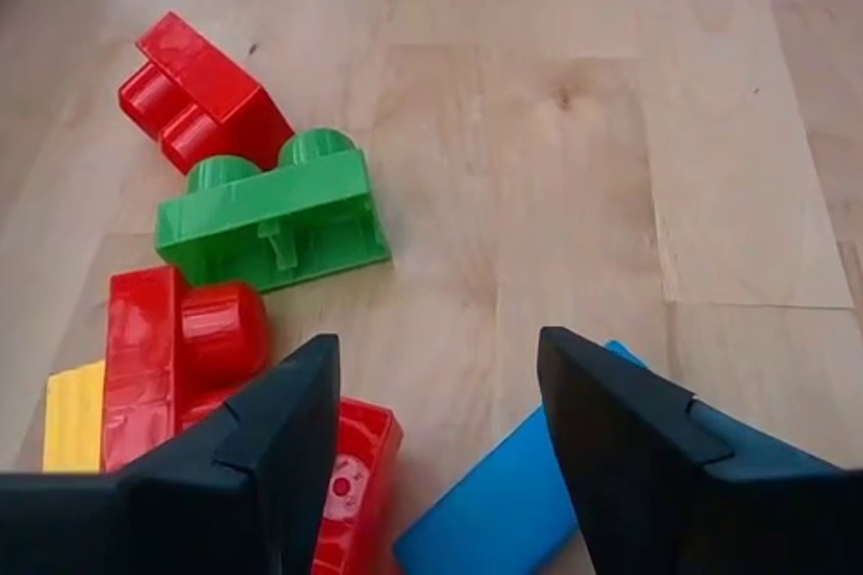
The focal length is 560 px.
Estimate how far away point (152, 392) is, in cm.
13.7
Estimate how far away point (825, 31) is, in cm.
19.0
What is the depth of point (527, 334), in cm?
15.9
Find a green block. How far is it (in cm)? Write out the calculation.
Location: (275, 228)
Opposite edges: (156, 245), (370, 189)
Apparent span = √((370 − 156)² + (245 − 189)²) = 221 px
Real span ≈ 6.2 cm
Depth = focal length × real span ÷ apparent span = 560 × 6.2 ÷ 221 = 15.7 cm
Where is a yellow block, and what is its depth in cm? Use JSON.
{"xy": [75, 385], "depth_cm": 15.9}
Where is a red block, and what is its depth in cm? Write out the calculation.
Location: (194, 101)
Opposite edges: (162, 147), (241, 69)
Apparent span = √((241 − 162)² + (147 − 69)²) = 111 px
Real span ≈ 3.7 cm
Depth = focal length × real span ÷ apparent span = 560 × 3.7 ÷ 111 = 18.7 cm
